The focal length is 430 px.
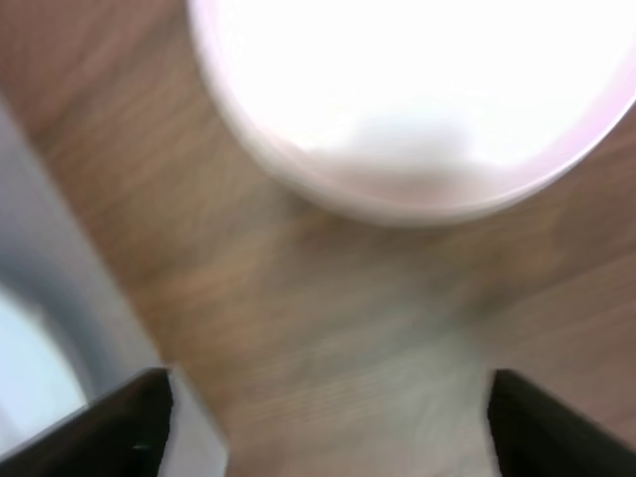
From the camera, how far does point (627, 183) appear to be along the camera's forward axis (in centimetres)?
19.3

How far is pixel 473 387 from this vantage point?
0.746ft

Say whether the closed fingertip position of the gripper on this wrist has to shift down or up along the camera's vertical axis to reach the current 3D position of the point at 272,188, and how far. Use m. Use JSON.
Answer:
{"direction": "up", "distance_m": 0.059}

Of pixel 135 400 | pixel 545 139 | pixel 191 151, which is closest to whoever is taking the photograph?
pixel 135 400

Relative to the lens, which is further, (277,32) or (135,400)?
(277,32)

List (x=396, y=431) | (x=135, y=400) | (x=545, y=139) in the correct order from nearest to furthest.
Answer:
(x=135, y=400) < (x=545, y=139) < (x=396, y=431)

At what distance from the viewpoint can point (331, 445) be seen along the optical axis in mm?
247

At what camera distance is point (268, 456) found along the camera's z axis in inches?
9.98

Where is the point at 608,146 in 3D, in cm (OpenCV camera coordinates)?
(13.0, -4.1, 18.9)

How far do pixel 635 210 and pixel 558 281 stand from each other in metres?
0.047

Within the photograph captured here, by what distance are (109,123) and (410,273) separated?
16.6 cm

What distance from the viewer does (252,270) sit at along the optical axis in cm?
22.3

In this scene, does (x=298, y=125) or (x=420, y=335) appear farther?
(x=420, y=335)

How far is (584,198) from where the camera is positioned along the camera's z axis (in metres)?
0.196

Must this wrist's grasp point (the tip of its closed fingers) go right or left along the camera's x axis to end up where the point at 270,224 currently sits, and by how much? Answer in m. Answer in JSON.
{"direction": "left", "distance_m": 0.024}

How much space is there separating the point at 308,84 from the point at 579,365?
19.5cm

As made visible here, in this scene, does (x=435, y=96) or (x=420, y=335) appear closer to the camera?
(x=435, y=96)

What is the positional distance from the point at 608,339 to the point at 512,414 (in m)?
0.172

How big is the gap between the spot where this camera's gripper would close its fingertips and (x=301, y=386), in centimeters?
15.2

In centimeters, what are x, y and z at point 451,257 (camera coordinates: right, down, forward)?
(6.5, 0.9, 21.0)

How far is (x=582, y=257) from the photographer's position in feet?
0.668

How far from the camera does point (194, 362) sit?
242 mm

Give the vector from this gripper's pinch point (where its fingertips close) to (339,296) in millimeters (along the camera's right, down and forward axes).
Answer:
(10, -5, 127)

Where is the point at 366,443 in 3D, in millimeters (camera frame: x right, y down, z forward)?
(28, 116, 244)

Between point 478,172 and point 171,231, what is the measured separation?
0.154 meters

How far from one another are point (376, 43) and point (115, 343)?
0.687ft

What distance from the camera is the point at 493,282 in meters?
0.212
